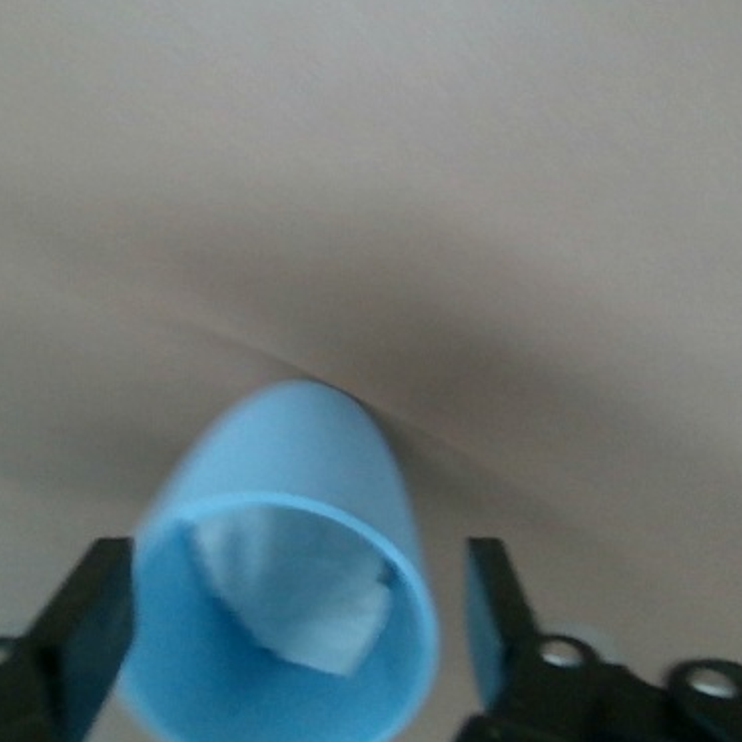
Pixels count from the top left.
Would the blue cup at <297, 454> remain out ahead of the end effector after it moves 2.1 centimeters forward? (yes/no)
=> Yes.
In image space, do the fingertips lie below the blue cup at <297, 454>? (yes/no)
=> Yes.
